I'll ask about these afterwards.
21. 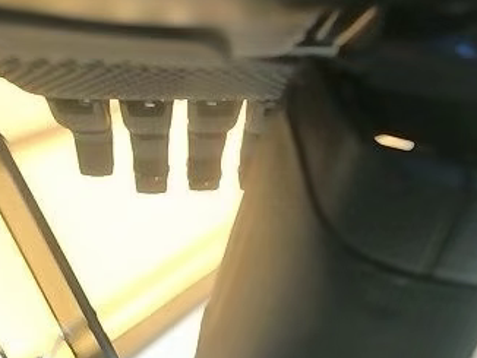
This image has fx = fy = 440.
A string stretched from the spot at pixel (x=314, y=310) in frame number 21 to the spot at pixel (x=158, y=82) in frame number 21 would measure 5 centimeters.
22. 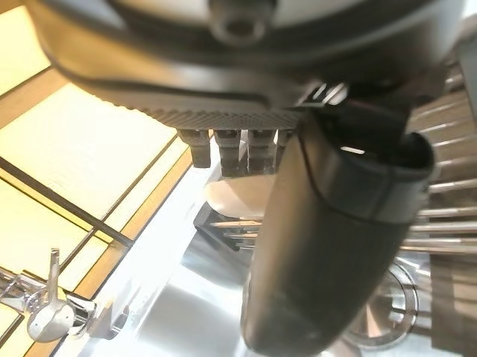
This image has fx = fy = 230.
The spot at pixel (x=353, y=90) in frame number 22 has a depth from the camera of 6 centimeters.
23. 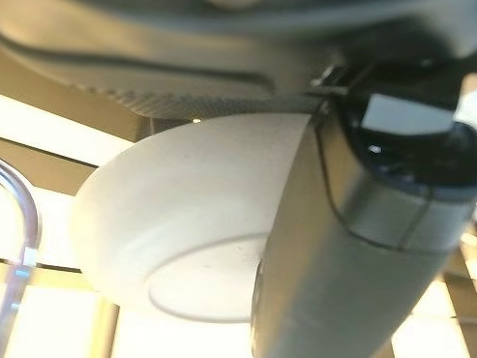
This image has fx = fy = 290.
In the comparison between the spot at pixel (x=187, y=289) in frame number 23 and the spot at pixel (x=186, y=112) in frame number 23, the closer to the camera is the spot at pixel (x=186, y=112) in frame number 23.
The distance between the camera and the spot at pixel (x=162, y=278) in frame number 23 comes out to 11 centimeters.
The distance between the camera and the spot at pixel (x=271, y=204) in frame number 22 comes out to 7 centimeters.
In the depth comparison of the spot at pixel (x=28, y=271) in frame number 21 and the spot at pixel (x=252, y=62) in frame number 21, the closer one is the spot at pixel (x=252, y=62) in frame number 21.
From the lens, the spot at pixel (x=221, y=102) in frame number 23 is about 7 centimeters away.
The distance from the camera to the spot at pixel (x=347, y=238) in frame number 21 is 6 centimeters.
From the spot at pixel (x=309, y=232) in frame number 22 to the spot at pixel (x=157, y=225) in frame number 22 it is 37 centimeters.
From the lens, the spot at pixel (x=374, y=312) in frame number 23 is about 7 centimeters away.
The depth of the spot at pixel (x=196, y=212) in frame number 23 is 9 centimeters.
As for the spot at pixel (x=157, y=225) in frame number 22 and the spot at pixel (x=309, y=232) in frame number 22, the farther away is the spot at pixel (x=157, y=225) in frame number 22.
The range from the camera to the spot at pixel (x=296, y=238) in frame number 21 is 6 centimeters.
